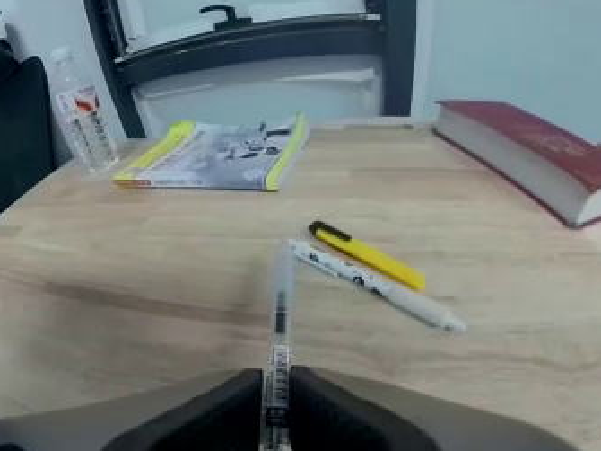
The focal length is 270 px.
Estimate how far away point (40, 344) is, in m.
0.174
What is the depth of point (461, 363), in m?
0.133
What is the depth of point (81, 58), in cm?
66.7
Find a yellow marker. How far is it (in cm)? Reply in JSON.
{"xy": [323, 230], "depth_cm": 22.8}
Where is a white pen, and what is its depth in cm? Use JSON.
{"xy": [402, 297], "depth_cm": 16.9}
